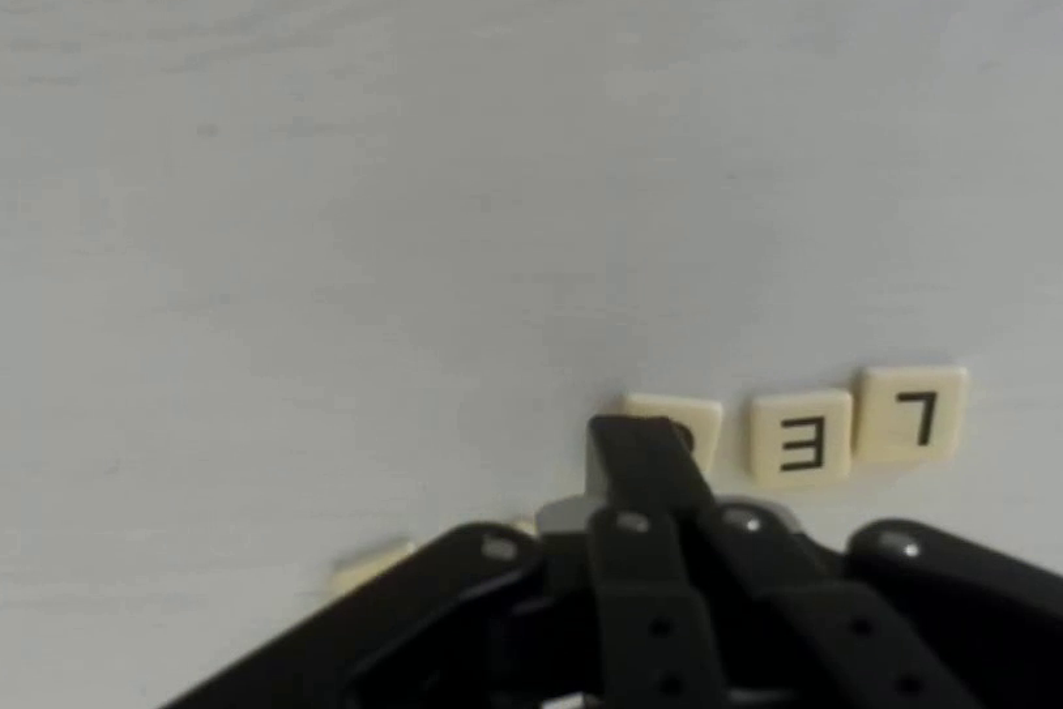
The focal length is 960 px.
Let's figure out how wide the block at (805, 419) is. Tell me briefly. roughly 2.0 centimetres
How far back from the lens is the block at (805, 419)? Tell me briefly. 18.2 centimetres from the camera.
